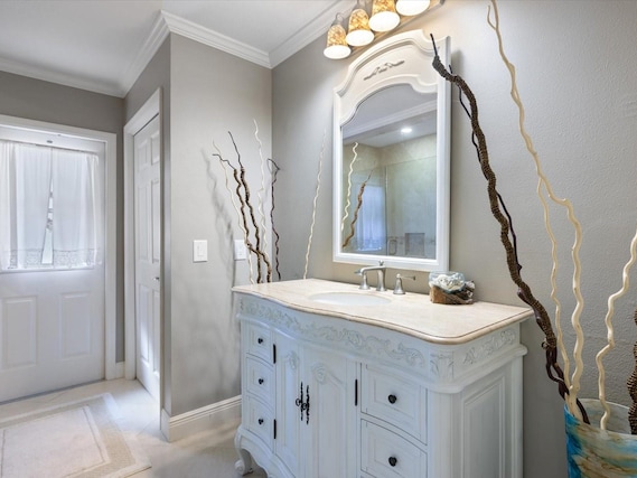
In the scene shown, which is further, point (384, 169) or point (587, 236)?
point (384, 169)

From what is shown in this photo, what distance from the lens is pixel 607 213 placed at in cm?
103

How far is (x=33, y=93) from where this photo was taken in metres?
2.65

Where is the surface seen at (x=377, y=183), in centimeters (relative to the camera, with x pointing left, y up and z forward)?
(-31, 29, 175)

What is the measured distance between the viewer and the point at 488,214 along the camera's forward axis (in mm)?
1316

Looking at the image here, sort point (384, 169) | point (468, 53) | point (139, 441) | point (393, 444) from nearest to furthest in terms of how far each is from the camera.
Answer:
1. point (393, 444)
2. point (468, 53)
3. point (384, 169)
4. point (139, 441)

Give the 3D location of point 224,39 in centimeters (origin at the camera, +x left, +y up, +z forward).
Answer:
(59, 127, 220)

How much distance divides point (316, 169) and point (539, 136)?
4.05ft

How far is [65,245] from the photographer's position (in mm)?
2793

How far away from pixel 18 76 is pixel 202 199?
5.93 feet

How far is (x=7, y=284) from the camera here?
2.61 meters

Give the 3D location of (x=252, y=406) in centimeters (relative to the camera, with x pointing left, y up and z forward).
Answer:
(31, -81, 166)

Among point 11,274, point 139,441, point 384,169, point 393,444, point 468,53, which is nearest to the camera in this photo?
point 393,444

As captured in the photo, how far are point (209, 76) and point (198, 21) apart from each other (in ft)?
0.96

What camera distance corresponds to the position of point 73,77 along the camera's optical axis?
2.74m

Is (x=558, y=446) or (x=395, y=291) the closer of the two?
(x=558, y=446)

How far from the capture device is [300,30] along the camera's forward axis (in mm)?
2121

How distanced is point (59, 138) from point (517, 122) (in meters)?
3.19

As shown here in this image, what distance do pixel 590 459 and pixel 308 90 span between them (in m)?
2.14

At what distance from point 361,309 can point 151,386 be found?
2.20 m

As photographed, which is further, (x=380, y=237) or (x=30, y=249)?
(x=30, y=249)

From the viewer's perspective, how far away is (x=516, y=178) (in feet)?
4.05

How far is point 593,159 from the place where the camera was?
1.06 metres
